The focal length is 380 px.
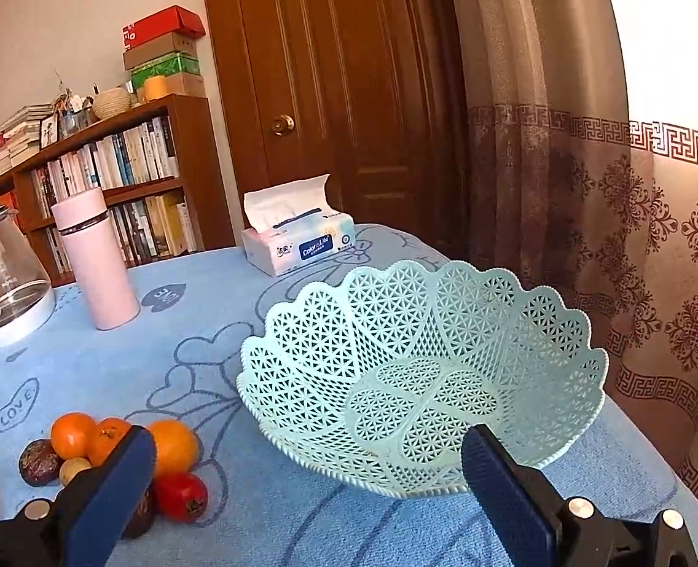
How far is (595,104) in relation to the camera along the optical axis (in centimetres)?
60.9

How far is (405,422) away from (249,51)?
1.273 m

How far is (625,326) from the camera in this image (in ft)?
1.911

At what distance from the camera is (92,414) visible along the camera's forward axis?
0.242 meters

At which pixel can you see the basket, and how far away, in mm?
(423,394), 242 mm

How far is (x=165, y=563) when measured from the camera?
0.135 meters

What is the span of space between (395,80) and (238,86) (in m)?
0.520

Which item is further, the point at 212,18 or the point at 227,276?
the point at 212,18

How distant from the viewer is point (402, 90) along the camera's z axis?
1113mm

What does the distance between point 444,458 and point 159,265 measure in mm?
517

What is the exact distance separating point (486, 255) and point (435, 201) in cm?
34.5

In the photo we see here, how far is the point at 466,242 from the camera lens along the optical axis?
128.2 centimetres

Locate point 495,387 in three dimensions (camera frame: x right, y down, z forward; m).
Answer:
(0.103, 0.069, 0.241)

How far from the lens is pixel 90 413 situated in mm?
243

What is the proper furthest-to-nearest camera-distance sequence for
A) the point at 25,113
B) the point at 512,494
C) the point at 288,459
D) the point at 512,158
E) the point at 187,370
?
the point at 25,113
the point at 512,158
the point at 187,370
the point at 288,459
the point at 512,494

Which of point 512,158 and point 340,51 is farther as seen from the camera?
point 340,51

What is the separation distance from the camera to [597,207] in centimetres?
69.5

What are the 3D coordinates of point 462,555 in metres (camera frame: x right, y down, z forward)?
(0.058, 0.123, 0.136)
